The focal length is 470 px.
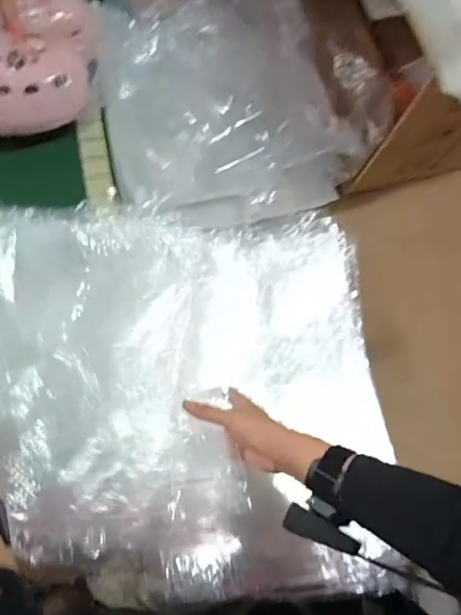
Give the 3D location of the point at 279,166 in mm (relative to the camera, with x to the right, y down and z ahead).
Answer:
(62, -186, 691)

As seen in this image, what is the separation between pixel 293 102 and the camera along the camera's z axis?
2.396 feet

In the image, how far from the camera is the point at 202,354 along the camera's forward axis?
58.9cm

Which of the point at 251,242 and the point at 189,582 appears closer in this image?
the point at 189,582

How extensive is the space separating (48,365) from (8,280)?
0.129 m

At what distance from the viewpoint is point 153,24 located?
0.738 meters

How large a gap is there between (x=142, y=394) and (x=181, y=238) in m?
0.200

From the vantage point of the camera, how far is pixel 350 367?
2.105 feet

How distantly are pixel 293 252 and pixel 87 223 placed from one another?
0.922 feet

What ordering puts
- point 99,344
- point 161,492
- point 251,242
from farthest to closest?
point 251,242 → point 99,344 → point 161,492

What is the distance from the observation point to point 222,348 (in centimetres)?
60.7

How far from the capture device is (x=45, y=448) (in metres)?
0.535

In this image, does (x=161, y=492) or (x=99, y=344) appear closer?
(x=161, y=492)

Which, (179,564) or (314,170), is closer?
(179,564)

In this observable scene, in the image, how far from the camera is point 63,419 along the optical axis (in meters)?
0.552

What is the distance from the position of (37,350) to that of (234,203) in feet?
1.117

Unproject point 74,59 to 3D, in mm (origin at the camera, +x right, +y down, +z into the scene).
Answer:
(-224, -345, 705)

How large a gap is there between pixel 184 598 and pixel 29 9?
2.592 ft

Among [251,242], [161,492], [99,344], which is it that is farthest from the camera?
[251,242]

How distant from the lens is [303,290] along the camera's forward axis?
0.663 m

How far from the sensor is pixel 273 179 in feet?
2.279

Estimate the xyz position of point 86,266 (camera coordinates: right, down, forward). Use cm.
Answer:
(-19.3, -5.2, 62.1)

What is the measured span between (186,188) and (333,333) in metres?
0.282
